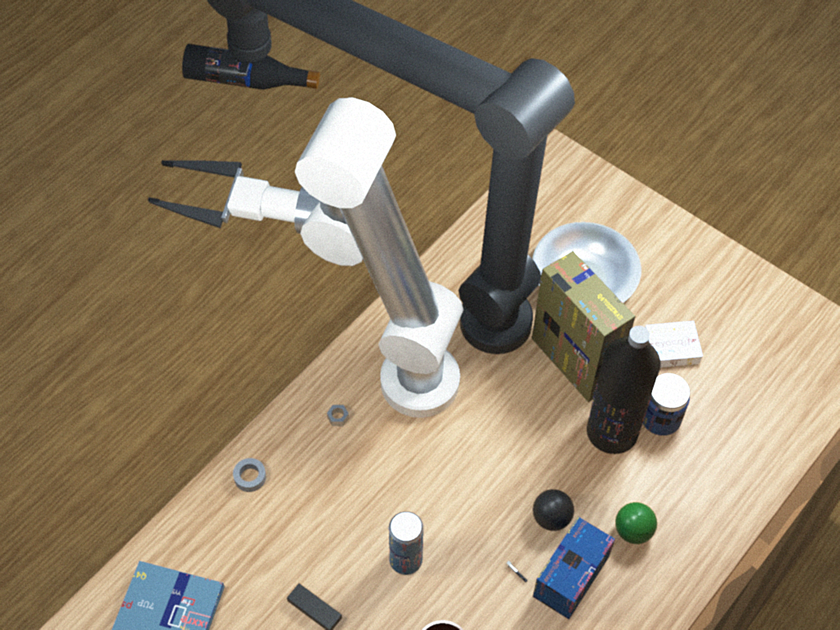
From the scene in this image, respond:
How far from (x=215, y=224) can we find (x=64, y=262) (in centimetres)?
133.4

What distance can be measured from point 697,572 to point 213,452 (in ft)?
4.10

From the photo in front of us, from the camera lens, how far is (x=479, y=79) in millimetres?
1889

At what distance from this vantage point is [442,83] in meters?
1.92

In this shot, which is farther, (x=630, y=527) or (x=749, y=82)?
(x=749, y=82)

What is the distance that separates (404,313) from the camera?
6.807 ft

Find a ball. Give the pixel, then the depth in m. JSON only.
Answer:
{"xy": [553, 509], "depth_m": 2.128}

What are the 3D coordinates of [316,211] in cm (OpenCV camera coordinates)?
(-15.4, -15.4, 200.2)

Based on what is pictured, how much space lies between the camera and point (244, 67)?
225.1 centimetres

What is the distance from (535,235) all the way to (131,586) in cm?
95.6

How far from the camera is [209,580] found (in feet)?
6.92

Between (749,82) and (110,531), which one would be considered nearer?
(110,531)

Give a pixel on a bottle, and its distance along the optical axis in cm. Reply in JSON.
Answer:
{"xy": [228, 70], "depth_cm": 230.3}

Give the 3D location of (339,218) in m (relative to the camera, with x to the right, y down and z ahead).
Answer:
(-0.118, -0.140, 1.968)

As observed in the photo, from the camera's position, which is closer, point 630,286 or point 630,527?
point 630,527

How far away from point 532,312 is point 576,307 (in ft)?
0.71

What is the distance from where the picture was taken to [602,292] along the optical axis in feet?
7.10

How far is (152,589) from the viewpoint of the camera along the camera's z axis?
2.10m

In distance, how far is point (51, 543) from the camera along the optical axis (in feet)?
9.47
